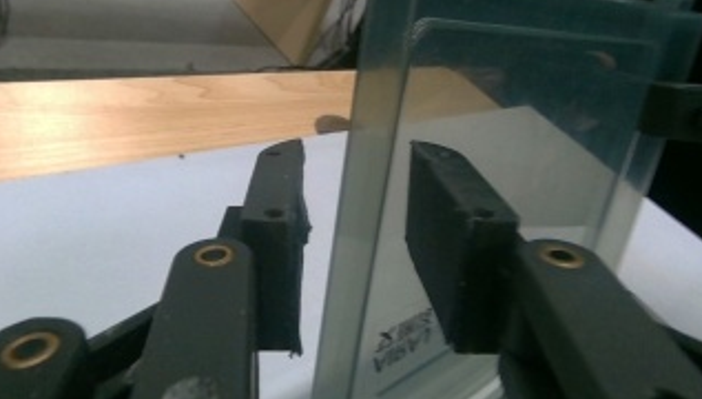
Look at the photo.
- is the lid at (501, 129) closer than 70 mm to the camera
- no
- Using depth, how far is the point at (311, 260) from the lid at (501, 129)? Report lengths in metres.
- 0.117 m
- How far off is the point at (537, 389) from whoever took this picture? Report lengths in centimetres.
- 7.5 cm
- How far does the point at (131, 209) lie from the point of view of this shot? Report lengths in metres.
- 0.212 m
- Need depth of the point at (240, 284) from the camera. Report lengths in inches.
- 2.6 in
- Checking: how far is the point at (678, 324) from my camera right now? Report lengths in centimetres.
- 33.4 cm
